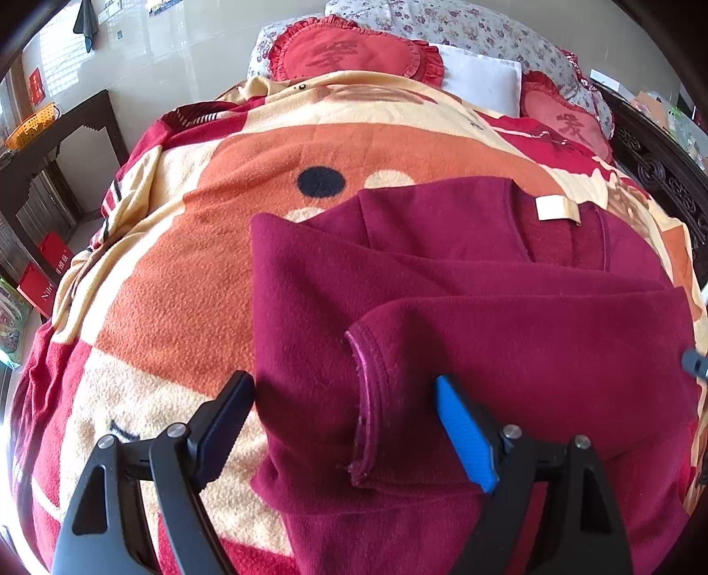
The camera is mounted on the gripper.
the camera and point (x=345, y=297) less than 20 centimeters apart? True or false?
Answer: True
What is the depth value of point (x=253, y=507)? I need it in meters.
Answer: Roughly 0.096 meters from the viewpoint.
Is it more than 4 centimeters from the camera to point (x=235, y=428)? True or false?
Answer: True
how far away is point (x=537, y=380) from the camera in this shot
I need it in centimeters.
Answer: Somewhere near 10.3 centimeters.
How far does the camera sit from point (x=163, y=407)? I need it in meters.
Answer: Estimated at 0.114 meters.
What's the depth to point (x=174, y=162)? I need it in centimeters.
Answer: 20.6 centimeters or so.
